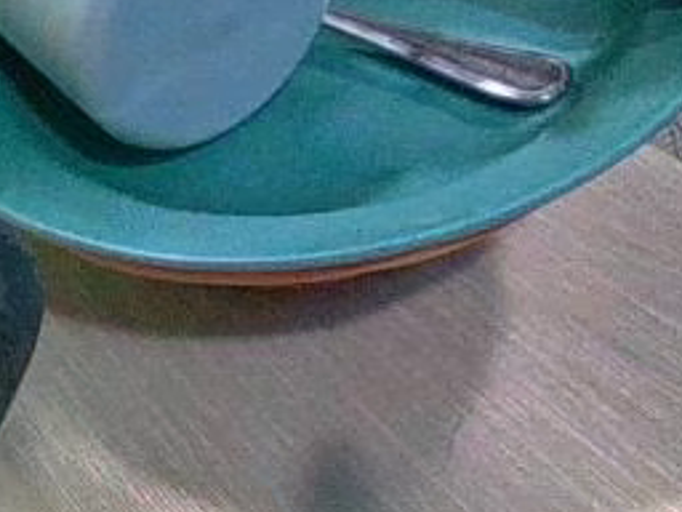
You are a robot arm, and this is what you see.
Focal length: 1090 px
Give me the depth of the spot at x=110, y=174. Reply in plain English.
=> The range from the camera to the spot at x=110, y=174 is 26.2 centimeters.
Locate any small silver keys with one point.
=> The camera can't see the small silver keys from here.
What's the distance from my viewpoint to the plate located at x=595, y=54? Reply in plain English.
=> From the look of it, the plate located at x=595, y=54 is 27.4 centimeters from the camera.
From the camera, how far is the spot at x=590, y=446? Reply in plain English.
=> Measured from the camera, the spot at x=590, y=446 is 26.1 centimeters away.
